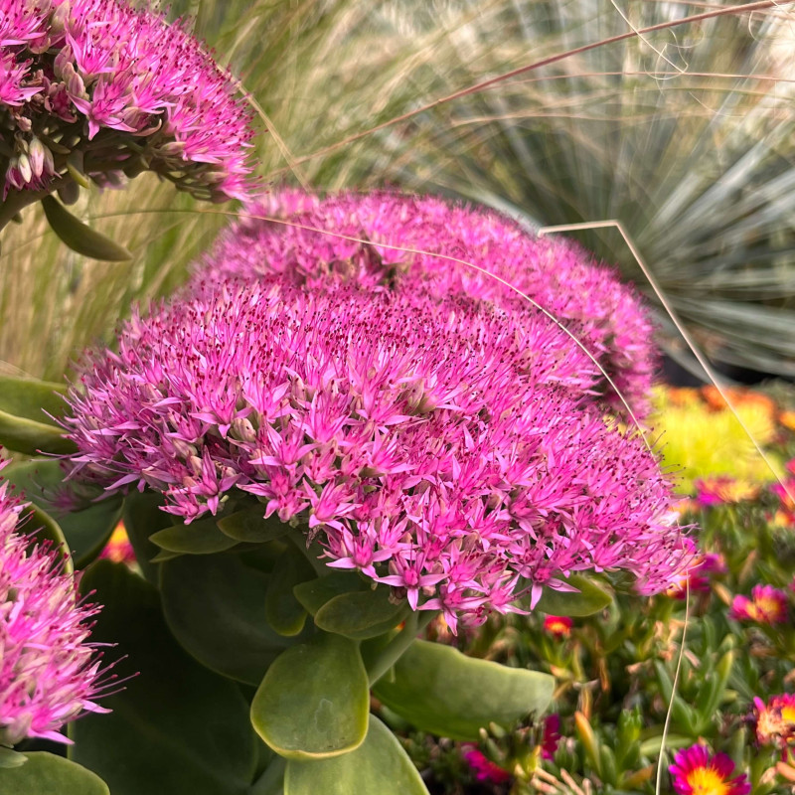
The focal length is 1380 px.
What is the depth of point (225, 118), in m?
0.293
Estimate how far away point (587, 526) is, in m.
0.264
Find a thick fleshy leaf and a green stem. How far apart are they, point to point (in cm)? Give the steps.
Thick fleshy leaf: pixel (460, 692), depth: about 30.3 cm
Green stem: pixel (399, 644), depth: about 27.9 cm
Gap across the image: about 2.0 cm
Depth gap = 30.3 - 27.9 = 2.4 cm
Distance = sqrt(gap across the image^2 + depth gap^2) = sqrt(2.0^2 + 2.4^2) = 3.1 cm
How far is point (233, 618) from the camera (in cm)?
29.7
